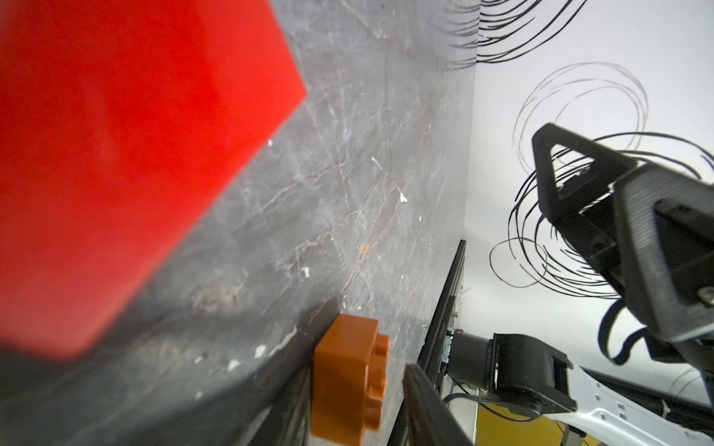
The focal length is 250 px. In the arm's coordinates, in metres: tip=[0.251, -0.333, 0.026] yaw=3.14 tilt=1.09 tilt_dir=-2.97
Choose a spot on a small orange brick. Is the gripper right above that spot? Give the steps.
Small orange brick: at (348, 374)
Going straight down, the gripper lands at: (355, 366)
Error right in the image: about -0.011 m
Error up in the image: about 0.008 m, ignoring height (the point only appears below the landing spot because of the viewpoint)
Image right, in the arm's axes = (cos(yaw), sin(yaw)) = (cos(3.14), sin(3.14)) = (-1.000, 0.002)
Image up, in the arm's axes = (-sin(yaw), cos(yaw)) = (-0.002, -1.000)
Move = error right * image right + error up * image up = -0.011 * (-1.000, 0.002) + 0.008 * (-0.002, -1.000) = (0.011, -0.008) m
Target = tip + move = (0.251, -0.333) + (0.011, -0.008) = (0.262, -0.341) m
Length of the move = sqrt(0.011^2 + (-0.008)^2) = 0.014 m
Lined up (within 0.02 m)? 0.014 < 0.02, so yes
